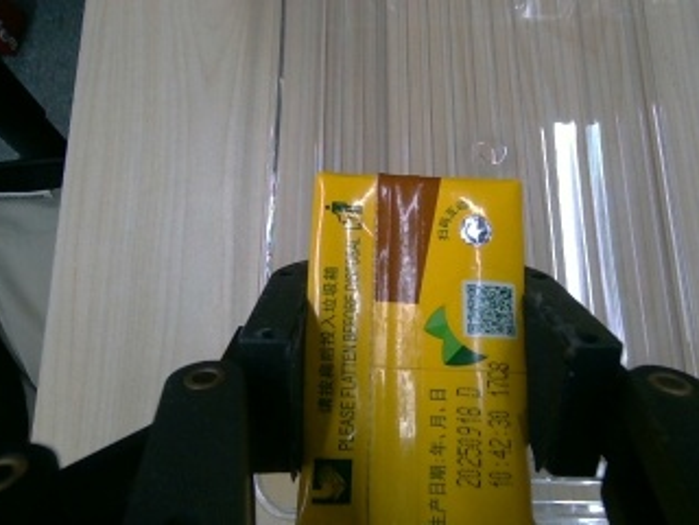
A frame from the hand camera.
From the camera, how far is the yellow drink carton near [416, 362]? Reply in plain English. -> The yellow drink carton near [416, 362] sits 2.8in from the camera.
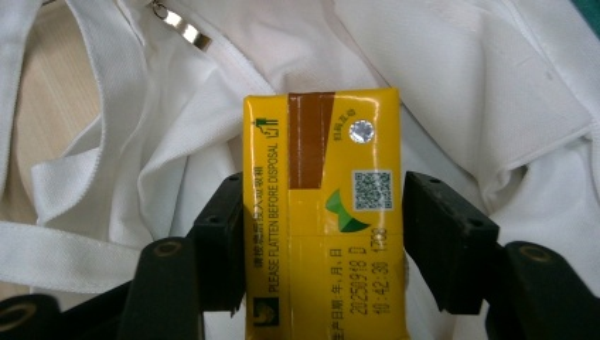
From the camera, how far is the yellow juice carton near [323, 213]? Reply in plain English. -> The yellow juice carton near [323, 213] sits 2.9in from the camera.
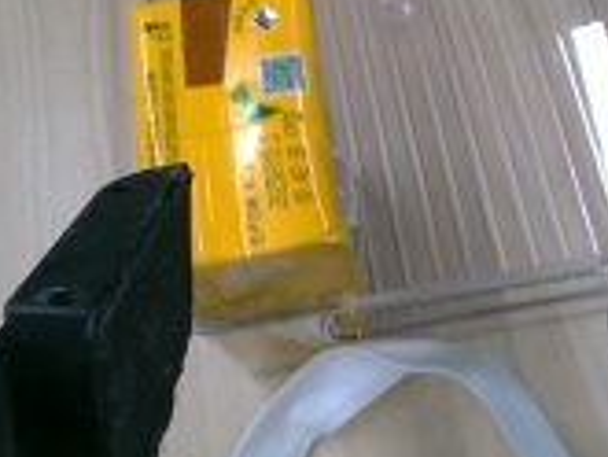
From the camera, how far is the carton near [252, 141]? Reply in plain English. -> The carton near [252, 141] sits 6.3in from the camera.
